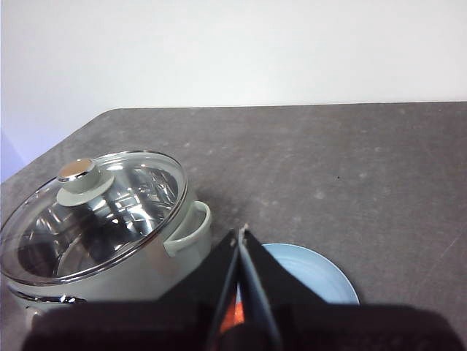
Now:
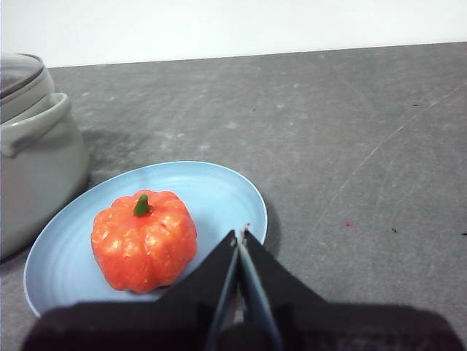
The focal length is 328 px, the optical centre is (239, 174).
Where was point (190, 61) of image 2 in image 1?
[273, 109]
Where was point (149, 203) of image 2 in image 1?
hidden
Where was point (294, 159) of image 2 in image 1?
[379, 243]
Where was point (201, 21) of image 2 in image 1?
[285, 74]
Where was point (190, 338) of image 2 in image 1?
on the gripper
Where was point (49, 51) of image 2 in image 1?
[150, 95]
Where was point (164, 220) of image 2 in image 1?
hidden
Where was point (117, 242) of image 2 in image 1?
hidden
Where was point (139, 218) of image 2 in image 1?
hidden
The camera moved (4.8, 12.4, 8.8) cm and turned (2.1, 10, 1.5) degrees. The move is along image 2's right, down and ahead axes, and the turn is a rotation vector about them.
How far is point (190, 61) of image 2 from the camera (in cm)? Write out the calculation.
Match in image 1: (273, 109)
Lens distortion: small
With the camera's turn undone = (273, 109) rotated by (-2.1, -10, -1.5) degrees = (214, 121)
Parallax in y = 121 - 61 = 60 px
Pixels from centre = 121 - 174 = -53 px
Depth = (focal length * move down - pixels from centre * move ahead) / parallax = (328 * 12.4 - (-53) * 8.8) / 60 = (4067.2 - (-466.4)) / 60 = 4533.6 / 60 = 75.6 cm
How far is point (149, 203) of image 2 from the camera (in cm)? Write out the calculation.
Match in image 1: hidden, so can't triangulate
Estimated depth ≈ 25.4 cm
